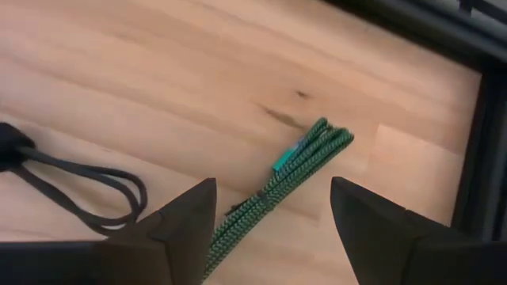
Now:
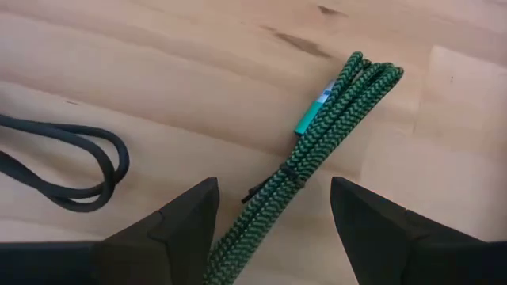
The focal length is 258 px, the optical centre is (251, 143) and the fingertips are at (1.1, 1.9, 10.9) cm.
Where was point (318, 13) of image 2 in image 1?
[296, 96]
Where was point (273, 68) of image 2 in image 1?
[260, 133]
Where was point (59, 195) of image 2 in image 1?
[93, 222]
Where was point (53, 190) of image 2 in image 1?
[89, 218]
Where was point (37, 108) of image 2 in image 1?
[80, 155]
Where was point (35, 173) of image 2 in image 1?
[75, 204]
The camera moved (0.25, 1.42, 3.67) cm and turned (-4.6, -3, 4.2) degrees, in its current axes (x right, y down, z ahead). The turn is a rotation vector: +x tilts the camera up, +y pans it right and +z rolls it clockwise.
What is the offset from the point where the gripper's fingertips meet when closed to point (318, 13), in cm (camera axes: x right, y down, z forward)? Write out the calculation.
In image 1: (296, 96)
Lens distortion: small
Corrected for the turn = (296, 96) rotated by (4.6, 3, -4.2) degrees = (307, 70)
Disparity in y = 70 - 13 = 57 px
Pixels from centre = 70 - 143 = -73 px
Depth = (focal length * move down - pixels from centre * move ahead) / disparity = (258 * 1.42 - (-73) * 3.67) / 57 = (366.36 - (-267.91)) / 57 = 634.27 / 57 = 11.1 cm
Right of the camera = (x - centre x) * depth / focal length = (318 - 251) * 11.1 / 258 = 2.9 cm
Down from the camera = (y - centre y) * depth / focal length = (13 - 143) * 11.1 / 258 = -5.6 cm
From the fingertips = (right, down, depth) - fingertips = (2.9, -5.6, 11.1) - (1.1, 1.9, 10.9) = (1.8, -7.5, 0.2) cm
Between the fingers? no
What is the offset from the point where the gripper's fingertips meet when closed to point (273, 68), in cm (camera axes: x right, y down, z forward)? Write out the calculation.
In image 1: (260, 133)
Lens distortion: small
Corrected for the turn = (260, 133) rotated by (4.6, 3, -4.2) degrees = (272, 111)
Disparity in y = 111 - 68 = 43 px
Pixels from centre = 111 - 143 = -32 px
Depth = (focal length * move down - pixels from centre * move ahead) / disparity = (258 * 1.42 - (-32) * 3.67) / 43 = (366.36 - (-117.44)) / 43 = 483.8 / 43 = 11.3 cm
Right of the camera = (x - centre x) * depth / focal length = (273 - 251) * 11.3 / 258 = 1.0 cm
Down from the camera = (y - centre y) * depth / focal length = (68 - 143) * 11.3 / 258 = -3.3 cm
From the fingertips = (right, down, depth) - fingertips = (1.0, -3.3, 11.3) - (1.1, 1.9, 10.9) = (-0.1, -5.2, 0.4) cm
Between the fingers? no
